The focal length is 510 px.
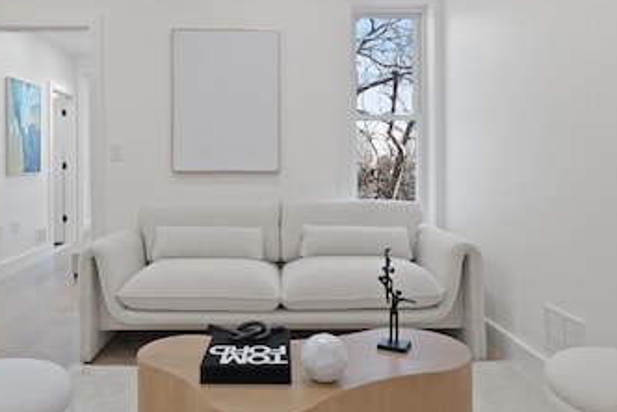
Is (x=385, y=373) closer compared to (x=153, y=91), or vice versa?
(x=385, y=373)

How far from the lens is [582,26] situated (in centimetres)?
205

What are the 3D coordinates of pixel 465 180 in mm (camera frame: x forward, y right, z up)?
(3271, 977, 173)

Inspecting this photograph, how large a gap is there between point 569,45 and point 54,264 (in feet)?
16.1

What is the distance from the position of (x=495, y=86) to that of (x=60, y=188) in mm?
5319

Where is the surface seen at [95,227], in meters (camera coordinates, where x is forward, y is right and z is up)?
(3.39, -1.46, -0.14)

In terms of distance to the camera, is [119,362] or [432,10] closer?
[119,362]

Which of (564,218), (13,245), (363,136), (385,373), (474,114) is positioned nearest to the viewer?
(385,373)

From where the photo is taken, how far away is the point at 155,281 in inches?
103

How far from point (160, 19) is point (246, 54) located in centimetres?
65

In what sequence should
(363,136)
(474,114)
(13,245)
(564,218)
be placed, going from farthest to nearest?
(13,245)
(363,136)
(474,114)
(564,218)

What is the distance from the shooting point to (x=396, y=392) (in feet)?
5.28

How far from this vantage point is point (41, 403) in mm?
1257

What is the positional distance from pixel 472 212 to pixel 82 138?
217 inches

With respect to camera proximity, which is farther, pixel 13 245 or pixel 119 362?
pixel 13 245

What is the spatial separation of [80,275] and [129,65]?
154 centimetres

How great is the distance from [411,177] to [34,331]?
9.01 feet

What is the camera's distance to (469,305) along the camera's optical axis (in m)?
2.77

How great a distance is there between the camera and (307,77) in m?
3.50

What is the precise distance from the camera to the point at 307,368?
61.7 inches

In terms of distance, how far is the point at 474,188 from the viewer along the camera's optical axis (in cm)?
314

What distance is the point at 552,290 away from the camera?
2384 mm

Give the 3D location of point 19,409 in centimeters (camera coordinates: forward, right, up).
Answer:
(121, -70, -48)
